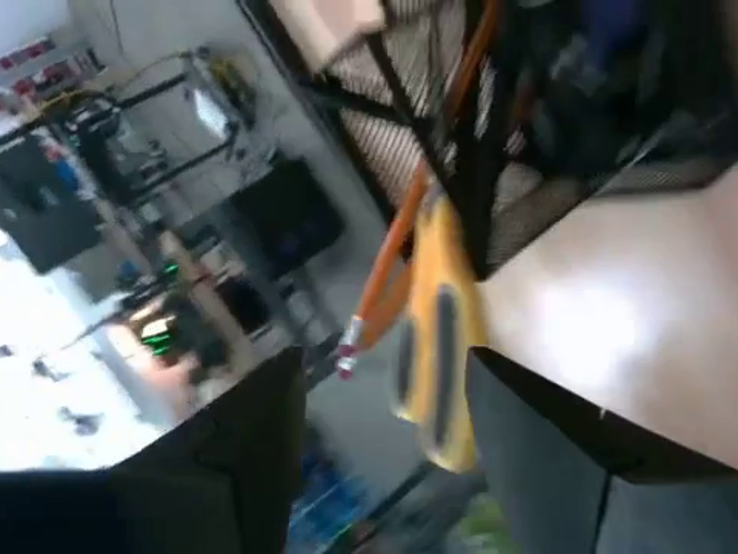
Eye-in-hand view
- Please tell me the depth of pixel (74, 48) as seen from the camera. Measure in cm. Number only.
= 321.9
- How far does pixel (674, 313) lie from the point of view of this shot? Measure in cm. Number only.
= 28.5
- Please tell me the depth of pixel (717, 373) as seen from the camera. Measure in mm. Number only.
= 283
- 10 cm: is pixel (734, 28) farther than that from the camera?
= Yes
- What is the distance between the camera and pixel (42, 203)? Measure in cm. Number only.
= 271.4
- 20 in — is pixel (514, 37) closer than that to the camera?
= Yes
